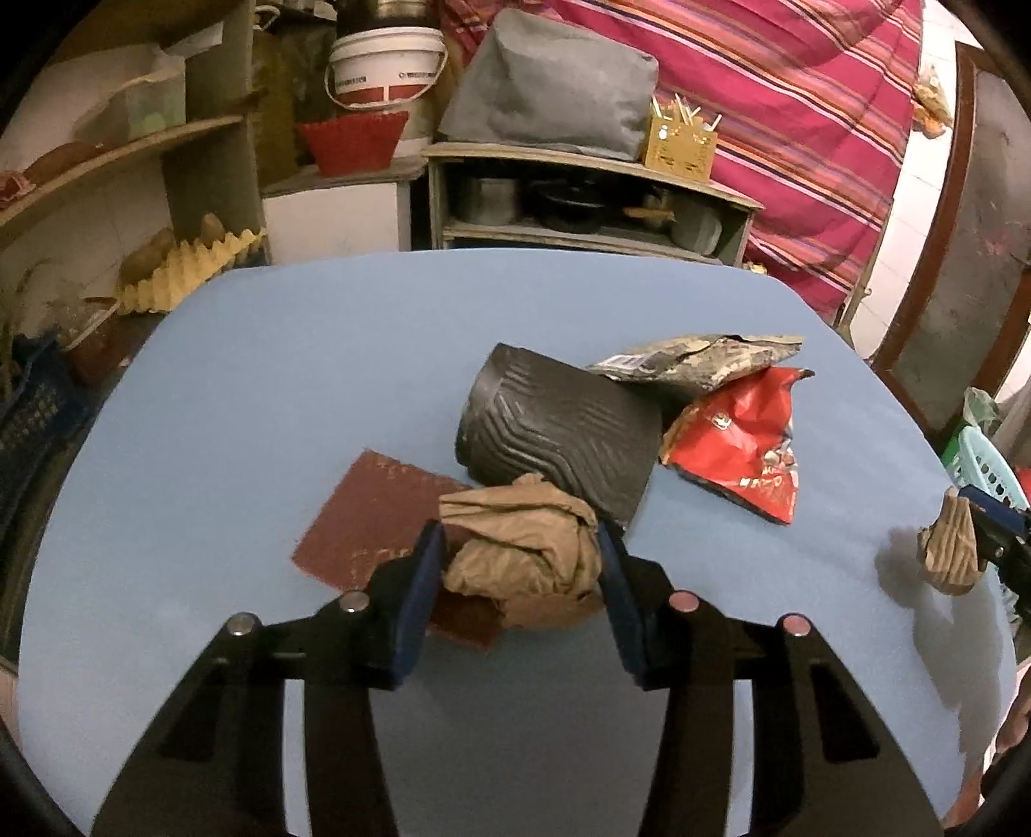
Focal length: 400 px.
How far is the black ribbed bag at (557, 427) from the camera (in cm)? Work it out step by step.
Real size ≈ 7.4 cm
Opposite edges: (468, 398), (657, 461)
Apparent size = √((657 - 468)² + (461 - 398)²) = 199 px
Distance = focal length × real size / apparent size = 400 × 7.4 / 199 = 14.9 cm
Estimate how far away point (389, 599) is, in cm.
7.6
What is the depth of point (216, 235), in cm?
55.4
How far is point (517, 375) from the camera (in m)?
0.150
